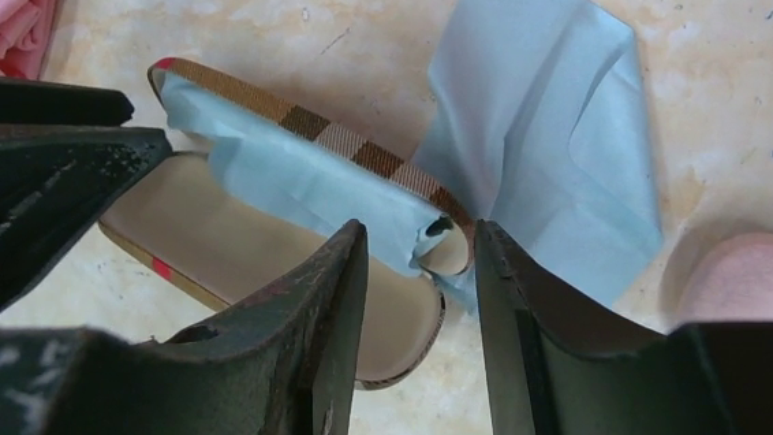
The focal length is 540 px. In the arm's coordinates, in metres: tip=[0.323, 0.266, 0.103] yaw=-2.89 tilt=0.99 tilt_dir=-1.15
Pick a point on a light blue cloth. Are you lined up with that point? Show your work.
Light blue cloth: at (538, 140)
Spot straight below the gripper: (453, 226)
Gap right in the image ≈ 0.027 m
Gap up in the image ≈ 0.035 m
Image right, in the arm's axes = (cos(yaw), sin(yaw)) = (cos(-2.89), sin(-2.89)) = (-0.969, -0.249)
Image up, in the arm's axes = (-sin(yaw), cos(yaw)) = (0.249, -0.969)
Move = gap right * image right + gap up * image up = 0.027 * (-0.969, -0.249) + 0.035 * (0.249, -0.969) = (-0.017, -0.041) m
New position = tip + move = (0.323, 0.266) + (-0.017, -0.041) = (0.306, 0.225) m
Distance to move = sqrt((-0.017)^2 + (-0.041)^2) = 0.044 m
Lined up (within 0.02 m)? 0.044 >= 0.02, so no
